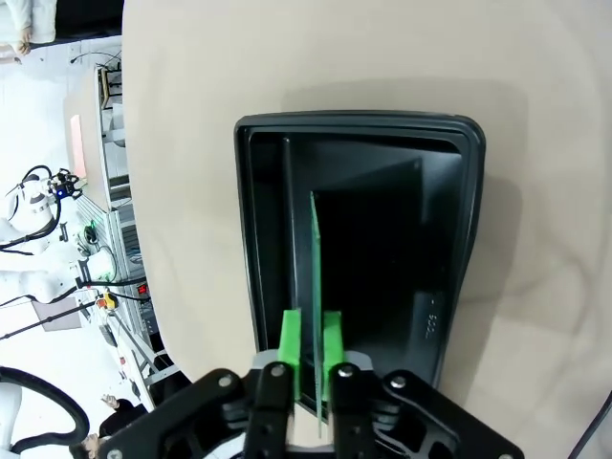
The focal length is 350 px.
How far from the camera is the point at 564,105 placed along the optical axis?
97mm

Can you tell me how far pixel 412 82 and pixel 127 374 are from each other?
84.69 inches

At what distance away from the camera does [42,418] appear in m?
2.229

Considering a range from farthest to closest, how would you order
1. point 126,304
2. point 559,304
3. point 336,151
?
1. point 126,304
2. point 336,151
3. point 559,304

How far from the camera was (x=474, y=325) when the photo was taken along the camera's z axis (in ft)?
0.495

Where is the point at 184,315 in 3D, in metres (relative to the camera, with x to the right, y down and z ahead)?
(-0.159, 0.100, 0.419)

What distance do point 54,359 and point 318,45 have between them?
3201mm

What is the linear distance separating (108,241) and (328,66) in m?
1.439

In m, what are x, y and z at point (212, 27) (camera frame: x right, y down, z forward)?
(-0.074, -0.167, 0.229)

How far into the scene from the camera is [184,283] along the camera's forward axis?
38.6cm

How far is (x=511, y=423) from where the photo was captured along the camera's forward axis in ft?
0.472

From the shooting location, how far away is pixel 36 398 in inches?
86.89

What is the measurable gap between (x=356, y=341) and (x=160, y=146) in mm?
285

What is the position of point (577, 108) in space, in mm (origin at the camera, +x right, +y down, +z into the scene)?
(103, -49, 94)

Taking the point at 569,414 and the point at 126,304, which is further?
the point at 126,304

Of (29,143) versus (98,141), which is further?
(29,143)

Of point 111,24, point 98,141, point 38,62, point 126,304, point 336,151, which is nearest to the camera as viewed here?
point 336,151

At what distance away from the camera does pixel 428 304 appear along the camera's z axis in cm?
16.3

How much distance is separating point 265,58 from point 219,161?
0.314 ft

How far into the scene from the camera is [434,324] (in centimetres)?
16.2

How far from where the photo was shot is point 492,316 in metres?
0.143

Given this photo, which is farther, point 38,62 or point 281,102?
point 38,62

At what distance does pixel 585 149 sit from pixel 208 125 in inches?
10.13
